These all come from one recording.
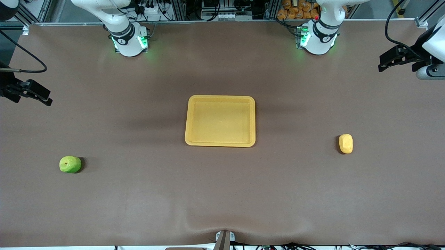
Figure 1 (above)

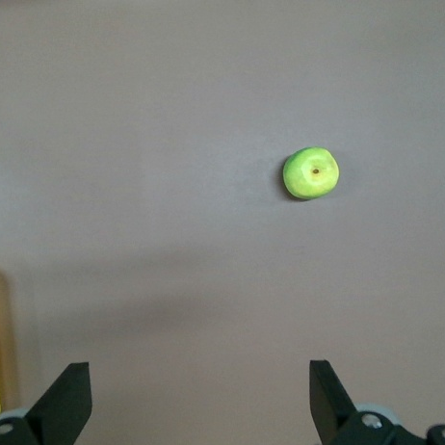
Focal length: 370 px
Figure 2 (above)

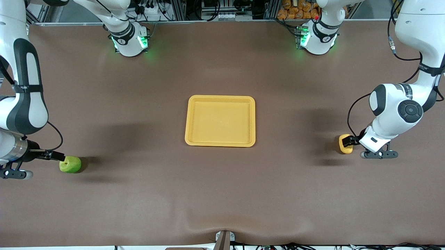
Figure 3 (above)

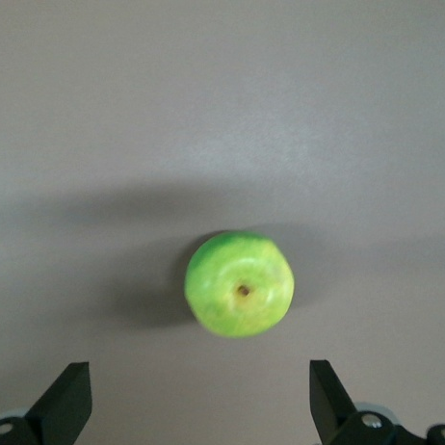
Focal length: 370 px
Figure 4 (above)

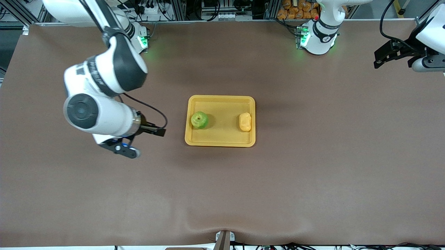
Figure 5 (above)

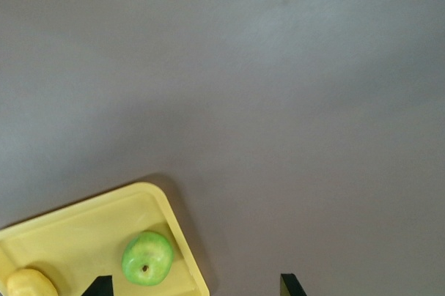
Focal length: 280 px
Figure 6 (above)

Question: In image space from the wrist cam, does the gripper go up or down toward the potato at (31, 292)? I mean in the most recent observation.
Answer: down

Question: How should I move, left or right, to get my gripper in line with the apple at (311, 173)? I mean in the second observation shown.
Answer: right

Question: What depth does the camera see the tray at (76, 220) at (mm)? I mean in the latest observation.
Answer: 459 mm

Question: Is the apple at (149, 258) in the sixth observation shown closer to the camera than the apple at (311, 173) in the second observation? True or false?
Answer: true

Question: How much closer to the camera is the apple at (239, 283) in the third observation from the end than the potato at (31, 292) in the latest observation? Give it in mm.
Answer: 189 mm

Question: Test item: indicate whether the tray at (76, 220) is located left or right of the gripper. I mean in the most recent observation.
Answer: left

